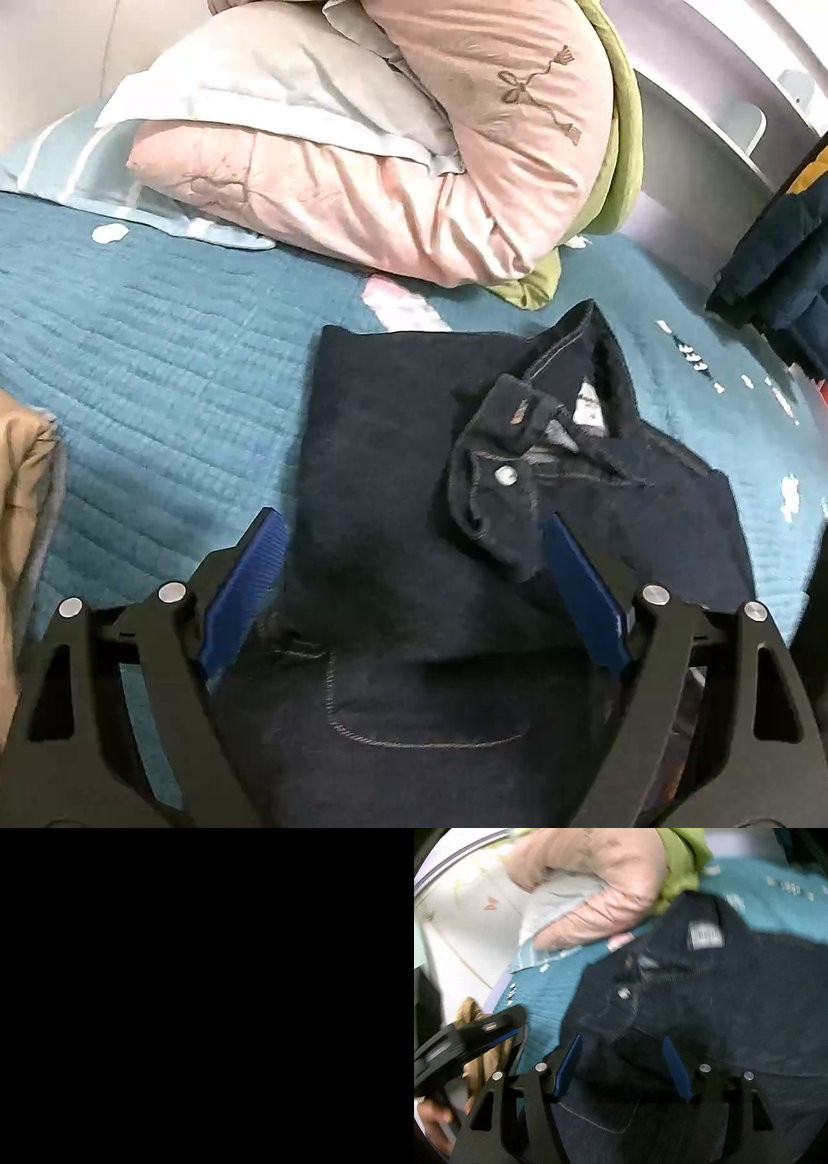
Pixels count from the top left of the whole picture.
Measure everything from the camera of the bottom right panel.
In terms of distance from the camera, does point (737,1051) exceed the white label at pixel (705,934)? (Y/N)
N.

In terms of distance from the camera, does the jeans at pixel (724,996) exceed point (737,914)? (Y/N)
N.

In terms of distance from the camera, does point (560,872) exceed point (597,1013)? (Y/N)
Y.

